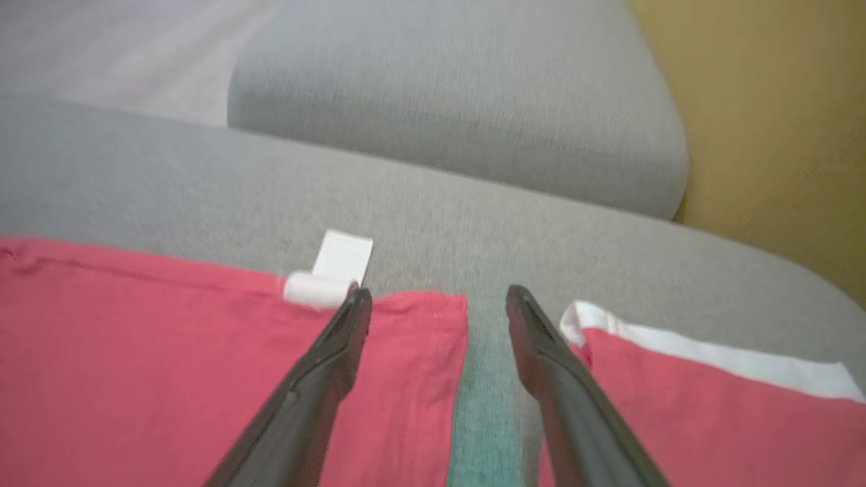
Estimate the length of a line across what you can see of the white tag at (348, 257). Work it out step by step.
Real span ≈ 2.7 cm
Edges: (319, 250), (368, 263)
Apparent span = √((368 − 319)² + (263 − 250)²) = 51 px
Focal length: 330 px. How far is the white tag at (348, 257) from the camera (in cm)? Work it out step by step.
Depth = focal length × real span / apparent span = 330 × 2.7 / 51 = 17.5 cm
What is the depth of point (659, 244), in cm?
24.3
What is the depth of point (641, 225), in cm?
26.0
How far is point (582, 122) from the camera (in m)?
0.35
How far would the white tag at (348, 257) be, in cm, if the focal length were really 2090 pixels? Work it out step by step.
Depth = focal length × real span / apparent span = 2090 × 2.7 / 51 = 110.6 cm
